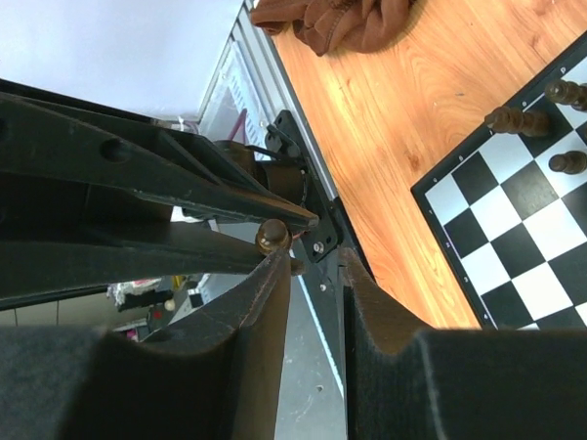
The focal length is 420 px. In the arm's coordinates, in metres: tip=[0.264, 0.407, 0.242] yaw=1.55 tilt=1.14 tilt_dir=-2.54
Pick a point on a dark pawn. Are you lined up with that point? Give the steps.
Dark pawn: at (570, 163)
Spot straight below the gripper: (563, 226)
Gap right in the image ≈ 0.011 m
Gap up in the image ≈ 0.039 m
Image right, in the arm's axes = (cos(yaw), sin(yaw)) = (cos(1.55), sin(1.55)) = (0.021, 1.000)
Image up, in the arm's axes = (-sin(yaw), cos(yaw)) = (-1.000, 0.021)
Move = gap right × image right + gap up × image up = 0.011 × (0.021, 1.000) + 0.039 × (-1.000, 0.021) = (-0.039, 0.012) m
Goal = tip + move = (0.264, 0.407) + (-0.039, 0.012) = (0.225, 0.419) m
Length of the move = √((-0.039)² + 0.012²) = 0.041 m
Lined up (within 0.02 m)? 0.041 ≥ 0.02, so no
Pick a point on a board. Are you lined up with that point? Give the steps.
Board: at (573, 251)
Spot straight below the gripper: (563, 226)
Gap right in the image ≈ 0.006 m
Gap up in the image ≈ -0.017 m
Image right, in the arm's axes = (cos(yaw), sin(yaw)) = (cos(1.55), sin(1.55)) = (0.021, 1.000)
Image up, in the arm's axes = (-sin(yaw), cos(yaw)) = (-1.000, 0.021)
Move = gap right × image right + gap up × image up = 0.006 × (0.021, 1.000) + (-0.017) × (-1.000, 0.021) = (0.017, 0.006) m
Goal = tip + move = (0.264, 0.407) + (0.017, 0.006) = (0.281, 0.413) m
Length of the move = √(0.017² + 0.006²) = 0.018 m
Lined up (within 0.02 m)? 0.018 < 0.02, so yes
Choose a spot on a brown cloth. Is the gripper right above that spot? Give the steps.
Brown cloth: at (347, 7)
Spot straight below the gripper: (563, 226)
Gap right in the image ≈ -0.188 m
Gap up in the image ≈ 0.195 m
Image right, in the arm's axes = (cos(yaw), sin(yaw)) = (cos(1.55), sin(1.55)) = (0.021, 1.000)
Image up, in the arm's axes = (-sin(yaw), cos(yaw)) = (-1.000, 0.021)
Move = gap right × image right + gap up × image up = -0.188 × (0.021, 1.000) + 0.195 × (-1.000, 0.021) = (-0.199, -0.184) m
Goal = tip + move = (0.264, 0.407) + (-0.199, -0.184) = (0.065, 0.223) m
Length of the move = √((-0.199)² + (-0.184)²) = 0.271 m
Lined up (within 0.02 m)? 0.271 ≥ 0.02, so no
